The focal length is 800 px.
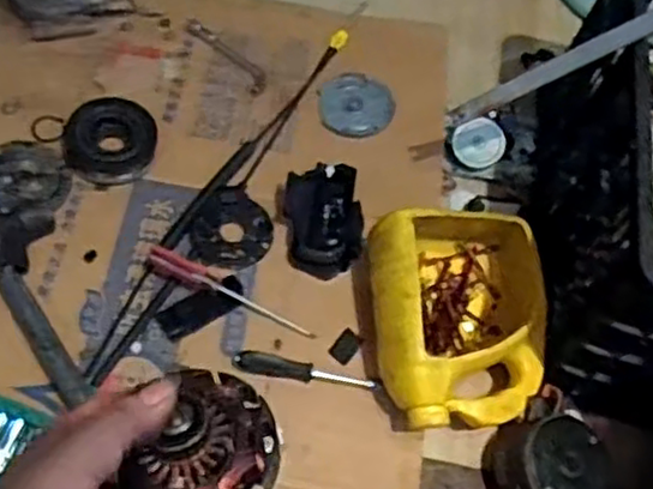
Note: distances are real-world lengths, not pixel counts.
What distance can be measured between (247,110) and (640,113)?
1.617ft

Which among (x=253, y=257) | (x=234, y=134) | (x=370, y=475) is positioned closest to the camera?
(x=370, y=475)

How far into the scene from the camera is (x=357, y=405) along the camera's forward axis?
2.809ft

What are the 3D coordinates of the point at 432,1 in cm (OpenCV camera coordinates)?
(16.3, -37.3, 124.0)

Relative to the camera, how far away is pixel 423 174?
1.030 metres

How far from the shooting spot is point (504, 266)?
3.078 ft

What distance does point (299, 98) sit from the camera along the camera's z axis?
3.468 ft

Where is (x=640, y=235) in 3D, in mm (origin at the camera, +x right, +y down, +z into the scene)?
(268, -8, 697)

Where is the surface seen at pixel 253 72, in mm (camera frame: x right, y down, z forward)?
(-98, -233, 1086)

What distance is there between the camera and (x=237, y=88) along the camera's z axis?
1069mm

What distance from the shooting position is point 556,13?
4.080ft

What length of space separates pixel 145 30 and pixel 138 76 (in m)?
0.099

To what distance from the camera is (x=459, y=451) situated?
2.836ft

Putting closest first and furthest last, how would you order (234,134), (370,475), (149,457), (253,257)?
(149,457), (370,475), (253,257), (234,134)

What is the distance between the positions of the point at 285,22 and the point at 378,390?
1.815 ft

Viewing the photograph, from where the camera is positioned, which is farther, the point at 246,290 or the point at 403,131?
the point at 403,131

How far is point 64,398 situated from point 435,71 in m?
0.635

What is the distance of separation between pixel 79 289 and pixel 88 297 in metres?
0.015

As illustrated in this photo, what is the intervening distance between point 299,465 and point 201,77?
1.742 feet

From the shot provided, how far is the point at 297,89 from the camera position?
3.513 feet

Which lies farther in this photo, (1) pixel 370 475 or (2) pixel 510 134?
(2) pixel 510 134

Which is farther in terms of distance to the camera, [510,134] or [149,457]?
[510,134]

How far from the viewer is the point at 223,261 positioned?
2.983ft
